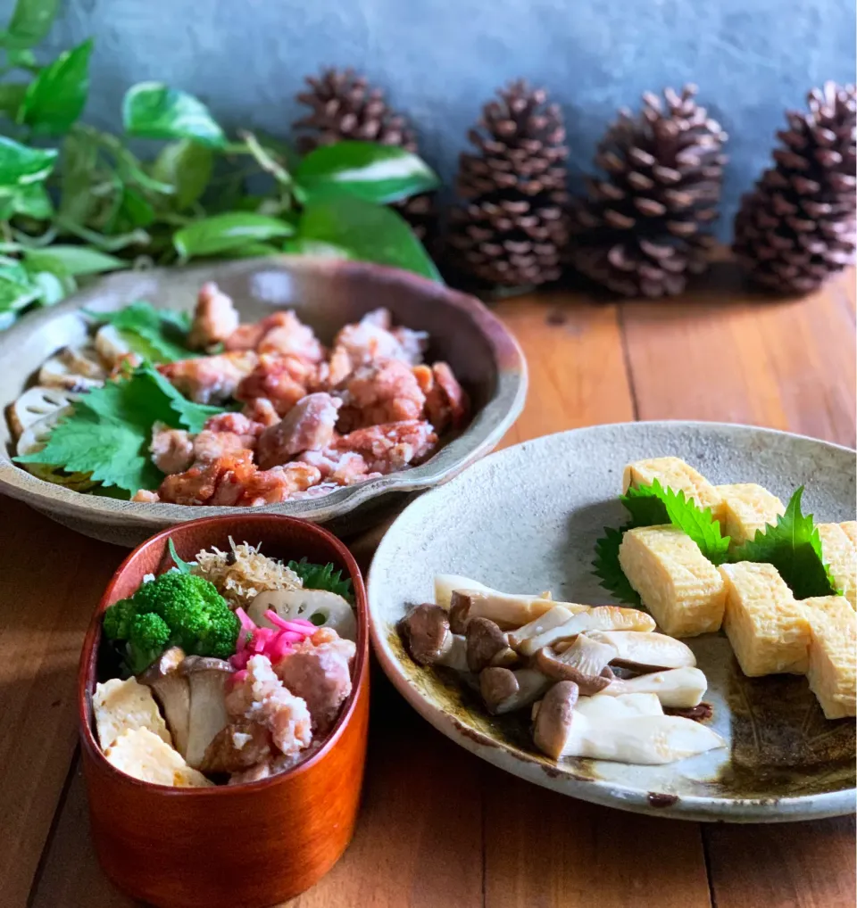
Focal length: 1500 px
the broccoli floret @ (x=173, y=620) distance from lens:
53.6 centimeters.
range offset the shiso leaf @ (x=654, y=515) behind the shimeji mushroom @ (x=615, y=734):
8.8 centimeters.
the spot at (x=303, y=534) depth from viewpoint:
58.0 centimeters.
range the pine cone @ (x=651, y=198) to the broccoli floret @ (x=173, y=620):
42.0 centimeters.
